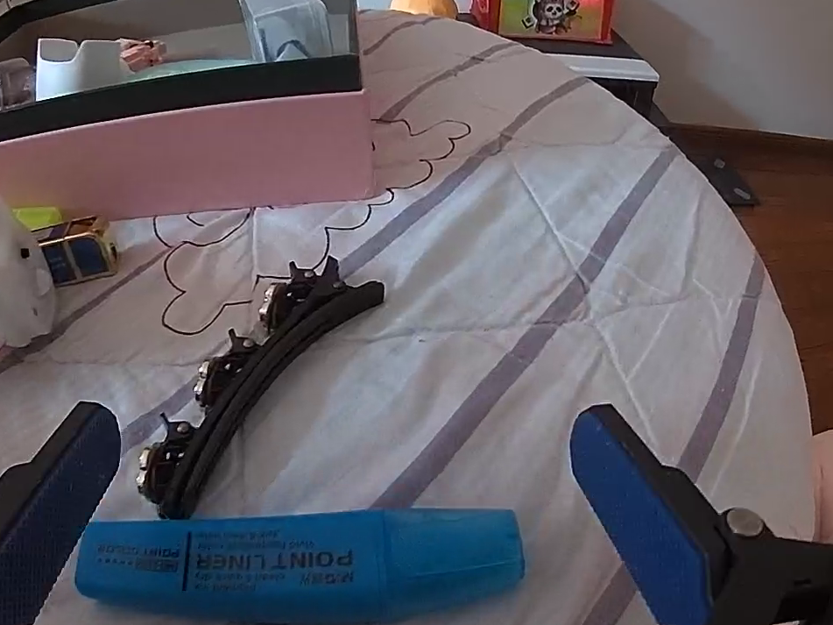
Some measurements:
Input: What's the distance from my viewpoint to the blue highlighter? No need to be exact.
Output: About 10 cm.
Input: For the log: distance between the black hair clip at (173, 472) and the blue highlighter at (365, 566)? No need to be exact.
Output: About 6 cm.
